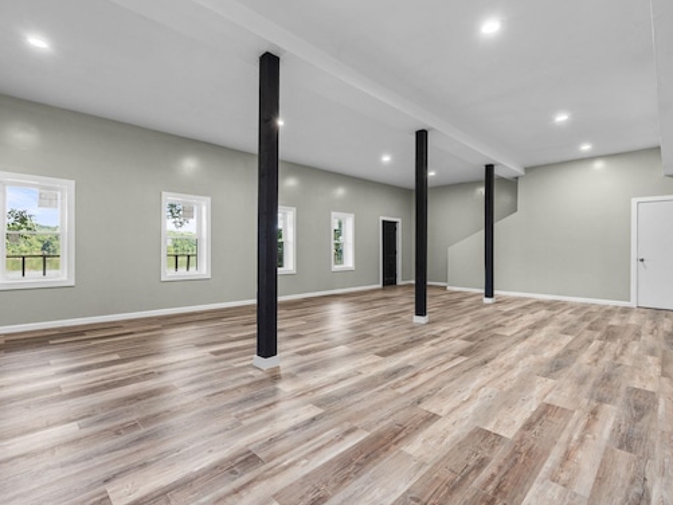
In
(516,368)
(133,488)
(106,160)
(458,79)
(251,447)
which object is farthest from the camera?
(106,160)

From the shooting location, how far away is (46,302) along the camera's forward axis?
15.6ft

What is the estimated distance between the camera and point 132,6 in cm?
263

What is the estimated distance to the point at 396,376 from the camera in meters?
3.02

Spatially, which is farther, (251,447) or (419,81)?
(419,81)

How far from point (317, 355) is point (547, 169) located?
733 centimetres

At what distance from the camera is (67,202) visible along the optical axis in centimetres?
495

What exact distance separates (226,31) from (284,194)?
16.0 ft

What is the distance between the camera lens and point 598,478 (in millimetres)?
1690

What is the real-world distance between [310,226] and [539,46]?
5.75 m

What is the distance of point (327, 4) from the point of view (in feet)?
9.34

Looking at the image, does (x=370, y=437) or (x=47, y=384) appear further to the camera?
(x=47, y=384)

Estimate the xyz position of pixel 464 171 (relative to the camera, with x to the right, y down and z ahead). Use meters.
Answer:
(3.23, -2.05, 8.78)

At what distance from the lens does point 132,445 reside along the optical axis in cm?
194

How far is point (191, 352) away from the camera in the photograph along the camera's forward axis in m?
3.70

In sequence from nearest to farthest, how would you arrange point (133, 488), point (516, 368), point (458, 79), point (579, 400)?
point (133, 488), point (579, 400), point (516, 368), point (458, 79)

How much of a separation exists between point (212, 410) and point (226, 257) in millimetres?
4643

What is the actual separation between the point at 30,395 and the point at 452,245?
9.78 metres

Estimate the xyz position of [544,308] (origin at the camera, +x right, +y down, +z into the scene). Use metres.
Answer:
(4.02, 1.08, 6.68)

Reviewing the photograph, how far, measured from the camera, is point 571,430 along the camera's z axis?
2.15 m

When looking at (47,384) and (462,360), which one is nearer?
(47,384)

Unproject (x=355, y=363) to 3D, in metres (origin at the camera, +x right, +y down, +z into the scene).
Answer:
(0.18, 1.10, 3.38)

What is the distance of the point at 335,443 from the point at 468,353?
225cm
